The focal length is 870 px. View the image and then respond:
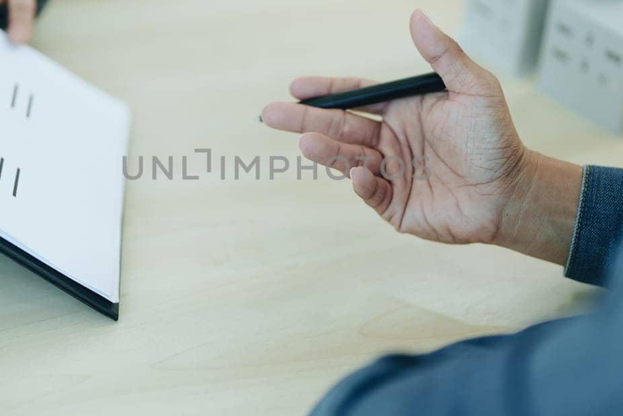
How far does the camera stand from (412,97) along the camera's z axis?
2.42 feet

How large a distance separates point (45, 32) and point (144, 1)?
126mm

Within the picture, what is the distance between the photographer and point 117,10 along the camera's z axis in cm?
99

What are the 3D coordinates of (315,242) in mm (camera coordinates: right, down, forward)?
(3, 28, 724)

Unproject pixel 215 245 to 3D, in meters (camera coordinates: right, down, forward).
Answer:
(-0.08, 0.03, 0.71)

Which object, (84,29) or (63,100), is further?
(84,29)

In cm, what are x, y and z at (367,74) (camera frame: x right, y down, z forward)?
(6, -14, 92)

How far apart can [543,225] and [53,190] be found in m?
0.38

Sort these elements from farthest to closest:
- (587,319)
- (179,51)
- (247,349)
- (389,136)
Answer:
(179,51) → (389,136) → (247,349) → (587,319)

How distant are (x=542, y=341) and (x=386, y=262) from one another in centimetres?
29

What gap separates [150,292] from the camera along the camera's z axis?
665mm

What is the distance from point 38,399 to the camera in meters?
0.58

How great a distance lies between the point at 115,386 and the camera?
1.94 feet

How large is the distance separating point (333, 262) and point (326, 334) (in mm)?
80

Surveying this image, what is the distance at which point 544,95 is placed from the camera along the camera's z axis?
91 cm

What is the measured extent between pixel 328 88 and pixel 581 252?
0.83 ft

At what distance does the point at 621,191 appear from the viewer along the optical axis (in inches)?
27.1

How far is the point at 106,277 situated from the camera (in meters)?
0.65

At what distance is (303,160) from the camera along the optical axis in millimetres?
809

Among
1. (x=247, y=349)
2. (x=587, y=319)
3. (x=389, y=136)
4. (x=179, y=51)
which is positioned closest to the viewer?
(x=587, y=319)

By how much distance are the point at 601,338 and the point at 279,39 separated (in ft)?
2.04

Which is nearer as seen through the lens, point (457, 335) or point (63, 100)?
point (457, 335)

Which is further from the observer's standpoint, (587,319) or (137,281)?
(137,281)
